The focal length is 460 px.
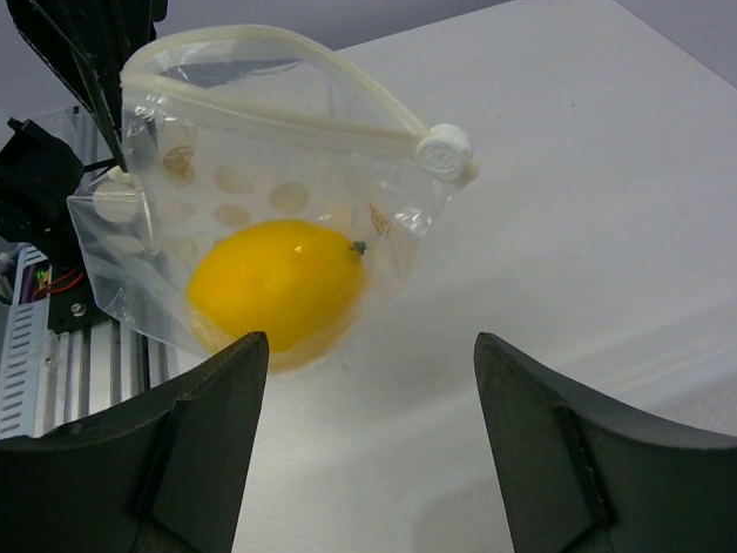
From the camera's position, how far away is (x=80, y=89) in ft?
0.599

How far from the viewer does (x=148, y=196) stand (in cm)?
18.5

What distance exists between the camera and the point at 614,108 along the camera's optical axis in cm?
55.3

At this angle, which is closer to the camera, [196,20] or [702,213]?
[702,213]

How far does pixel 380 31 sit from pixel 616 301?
574mm

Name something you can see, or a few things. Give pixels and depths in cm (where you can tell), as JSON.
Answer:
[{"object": "zipper", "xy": [302, 122]}, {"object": "zip-top bag", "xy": [170, 190], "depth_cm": 18.4}]

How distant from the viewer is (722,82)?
21.93 inches

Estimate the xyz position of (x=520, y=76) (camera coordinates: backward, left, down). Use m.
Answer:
(-0.609, -0.202, -0.265)

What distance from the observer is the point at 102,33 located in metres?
0.163

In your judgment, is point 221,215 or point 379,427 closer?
point 221,215

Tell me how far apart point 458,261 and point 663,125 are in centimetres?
31.1

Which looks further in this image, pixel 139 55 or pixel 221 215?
pixel 221 215

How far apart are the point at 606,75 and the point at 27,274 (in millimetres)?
738

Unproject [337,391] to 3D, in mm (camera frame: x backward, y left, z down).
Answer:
(-394, 27, 99)

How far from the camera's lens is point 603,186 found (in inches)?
19.17

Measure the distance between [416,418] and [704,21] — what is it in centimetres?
61.7

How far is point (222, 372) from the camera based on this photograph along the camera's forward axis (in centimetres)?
10.9

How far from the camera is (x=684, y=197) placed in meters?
0.465
